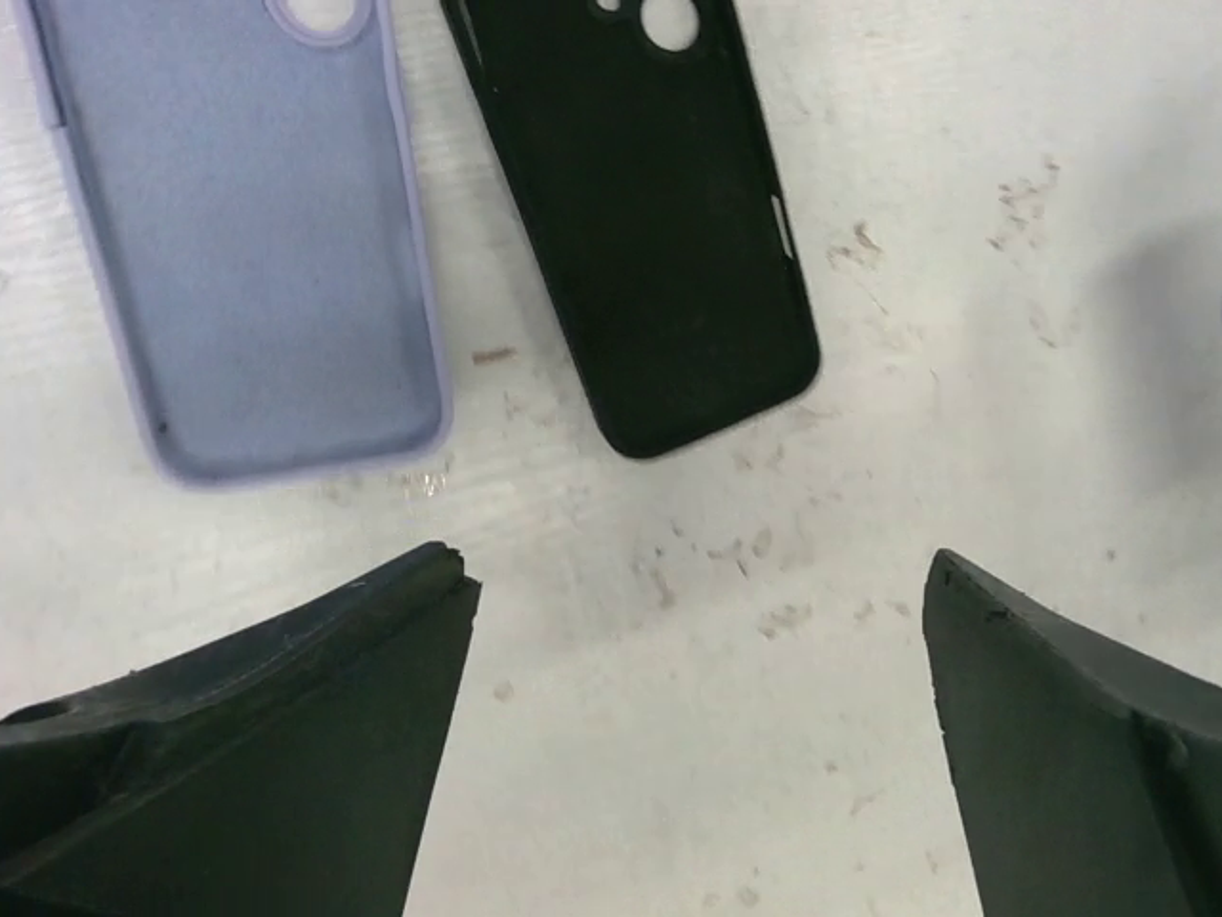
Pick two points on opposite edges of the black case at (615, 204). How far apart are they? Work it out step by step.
Real span ≈ 7.7 cm
Edges: (529, 236), (769, 148)
Span in pixels = √((769 − 529)² + (236 − 148)²) = 256 px
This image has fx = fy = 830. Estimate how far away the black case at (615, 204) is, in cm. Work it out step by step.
Depth = focal length × real span / span in pixels = 830 × 7.7 / 256 = 25.0 cm
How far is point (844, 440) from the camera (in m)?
0.29
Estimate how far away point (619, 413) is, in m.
0.26
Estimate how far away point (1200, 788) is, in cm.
6.0
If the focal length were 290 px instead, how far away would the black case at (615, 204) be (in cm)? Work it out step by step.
Depth = focal length × real span / span in pixels = 290 × 7.7 / 256 = 8.7 cm
